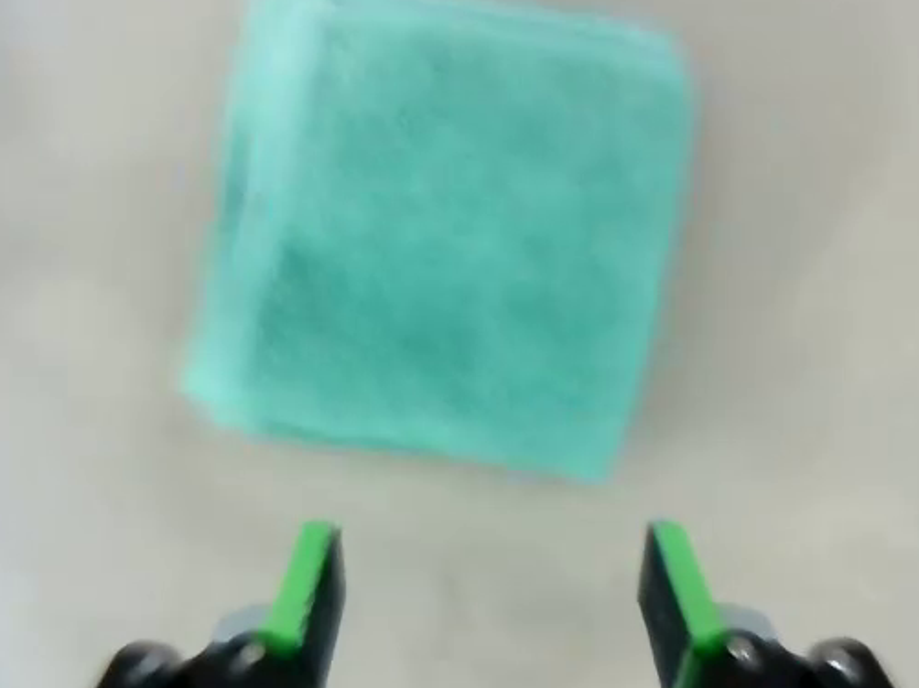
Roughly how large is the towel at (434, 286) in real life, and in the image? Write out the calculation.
Physical size ≈ 18.4 cm
Opposite edges: (408, 450), (480, 0)
Size in pixels = √((480 - 408)² + (450 - 0)²) = 456 px
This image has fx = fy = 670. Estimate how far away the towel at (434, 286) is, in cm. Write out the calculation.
Distance from the camera = focal length · physical size / size in pixels = 670 · 18.4 / 456 = 27.0 cm
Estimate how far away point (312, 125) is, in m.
0.241
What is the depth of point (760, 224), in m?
0.262
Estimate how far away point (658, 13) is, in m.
0.235
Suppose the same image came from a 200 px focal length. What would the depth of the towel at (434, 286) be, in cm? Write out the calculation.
Distance from the camera = focal length · physical size / size in pixels = 200 · 18.4 / 456 = 8.1 cm
